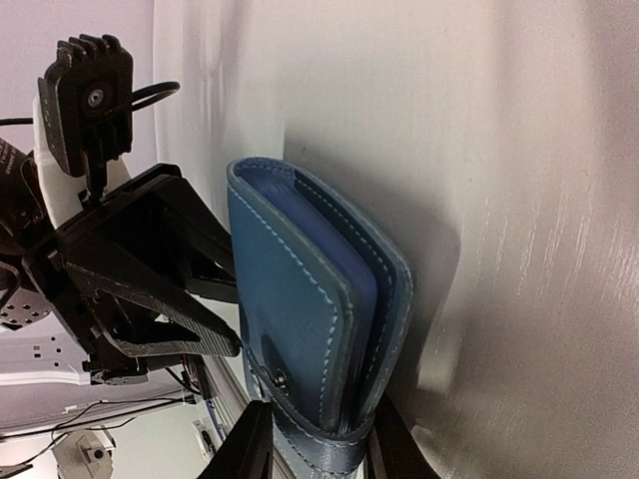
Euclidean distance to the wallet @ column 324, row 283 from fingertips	4.8 cm
